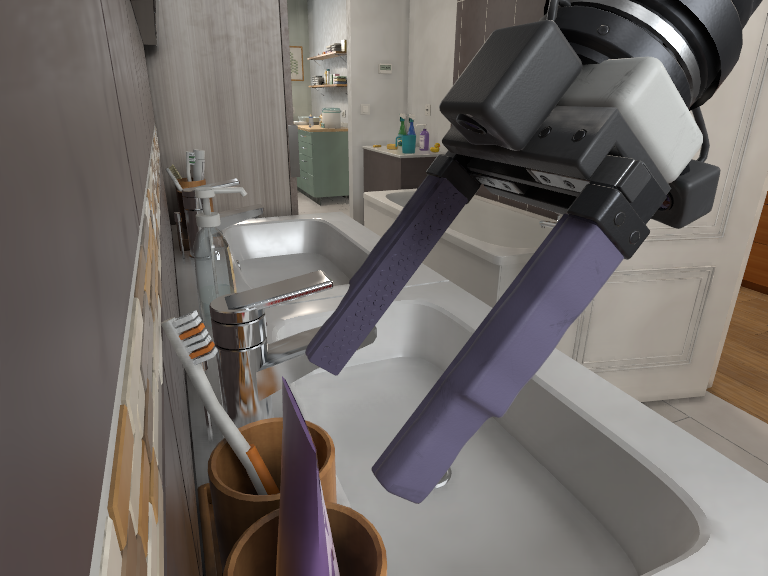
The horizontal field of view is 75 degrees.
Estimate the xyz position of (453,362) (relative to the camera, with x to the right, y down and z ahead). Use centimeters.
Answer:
(2.1, 2.3, 15.3)

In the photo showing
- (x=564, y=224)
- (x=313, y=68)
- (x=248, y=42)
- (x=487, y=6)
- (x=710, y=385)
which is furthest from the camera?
(x=313, y=68)

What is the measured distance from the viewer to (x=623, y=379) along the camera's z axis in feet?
6.661

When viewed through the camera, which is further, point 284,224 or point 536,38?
point 284,224

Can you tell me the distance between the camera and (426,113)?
4057 millimetres

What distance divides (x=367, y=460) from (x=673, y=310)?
1.787 m

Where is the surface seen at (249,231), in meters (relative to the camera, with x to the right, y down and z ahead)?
(-0.339, -0.143, 1.253)

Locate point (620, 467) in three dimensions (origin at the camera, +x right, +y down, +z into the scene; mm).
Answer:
(222, 168, 466)

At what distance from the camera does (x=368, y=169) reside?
4291mm

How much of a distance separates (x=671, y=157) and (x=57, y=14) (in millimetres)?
166

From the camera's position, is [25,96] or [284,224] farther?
[284,224]

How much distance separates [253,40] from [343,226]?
1.574ft

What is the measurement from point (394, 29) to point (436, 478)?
4527 mm

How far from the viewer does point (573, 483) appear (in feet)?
1.696

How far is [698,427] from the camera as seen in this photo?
1945 millimetres

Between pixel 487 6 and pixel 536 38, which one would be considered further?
pixel 487 6

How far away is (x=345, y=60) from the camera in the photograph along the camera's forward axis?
18.489 ft

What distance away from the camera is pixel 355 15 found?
12.976 feet

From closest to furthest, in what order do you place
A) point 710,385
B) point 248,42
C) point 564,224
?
point 564,224, point 248,42, point 710,385

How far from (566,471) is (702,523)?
0.156 metres

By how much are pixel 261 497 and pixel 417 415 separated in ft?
0.425

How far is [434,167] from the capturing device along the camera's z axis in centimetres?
22.1

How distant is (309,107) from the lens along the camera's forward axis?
7135 mm
